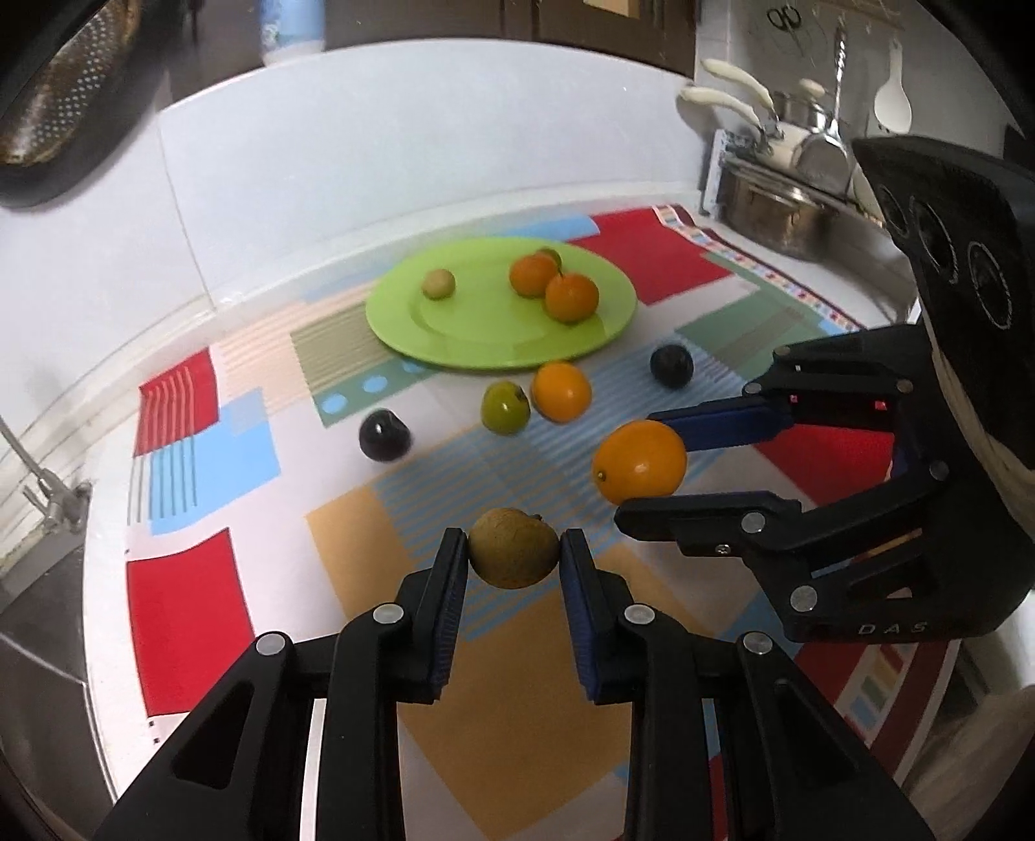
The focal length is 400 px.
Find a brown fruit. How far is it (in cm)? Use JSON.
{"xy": [513, 548], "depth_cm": 11.2}
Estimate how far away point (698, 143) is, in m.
0.462
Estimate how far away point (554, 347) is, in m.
0.256
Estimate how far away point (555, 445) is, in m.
0.220
